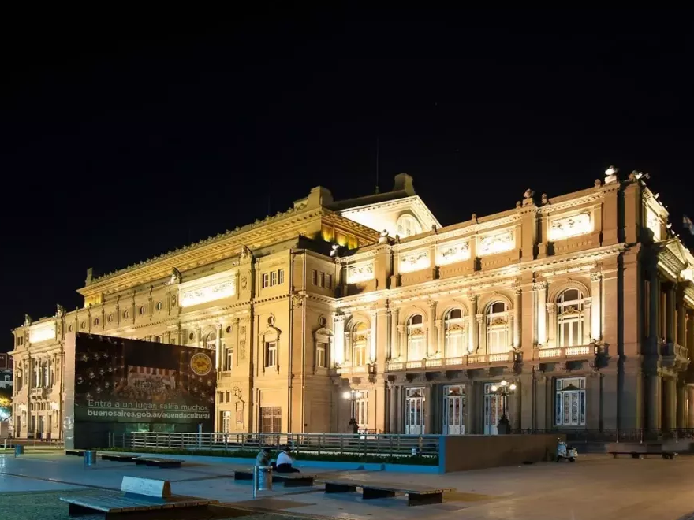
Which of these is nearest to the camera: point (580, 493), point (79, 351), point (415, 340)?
point (580, 493)

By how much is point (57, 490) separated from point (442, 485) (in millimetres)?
11592

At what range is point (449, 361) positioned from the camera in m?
56.2

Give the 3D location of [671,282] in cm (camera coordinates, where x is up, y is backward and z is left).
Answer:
(-154, -5172, -2217)

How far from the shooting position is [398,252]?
2469 inches

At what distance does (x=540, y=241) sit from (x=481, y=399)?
1214 centimetres

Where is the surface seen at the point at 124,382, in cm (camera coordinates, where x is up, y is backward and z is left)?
(-757, -4760, 1369)

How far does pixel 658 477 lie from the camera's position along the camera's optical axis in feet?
86.9

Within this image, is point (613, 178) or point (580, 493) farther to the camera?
point (613, 178)

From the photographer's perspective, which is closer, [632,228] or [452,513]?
[452,513]

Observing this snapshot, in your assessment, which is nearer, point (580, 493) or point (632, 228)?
point (580, 493)

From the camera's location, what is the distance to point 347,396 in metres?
63.2

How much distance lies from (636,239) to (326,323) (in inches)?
1079

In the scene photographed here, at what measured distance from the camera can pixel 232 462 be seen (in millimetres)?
37900

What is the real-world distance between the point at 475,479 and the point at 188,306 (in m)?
53.2

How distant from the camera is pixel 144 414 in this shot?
159ft

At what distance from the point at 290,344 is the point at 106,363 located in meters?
18.6

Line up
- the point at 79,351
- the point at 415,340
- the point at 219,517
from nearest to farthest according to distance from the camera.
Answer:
the point at 219,517
the point at 79,351
the point at 415,340

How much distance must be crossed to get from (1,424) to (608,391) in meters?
47.3

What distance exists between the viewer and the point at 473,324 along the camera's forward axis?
183ft

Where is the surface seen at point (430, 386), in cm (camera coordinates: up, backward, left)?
(-956, -5773, -635)

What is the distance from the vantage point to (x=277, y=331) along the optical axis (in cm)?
6400

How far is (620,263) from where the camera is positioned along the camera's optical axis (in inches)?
1884
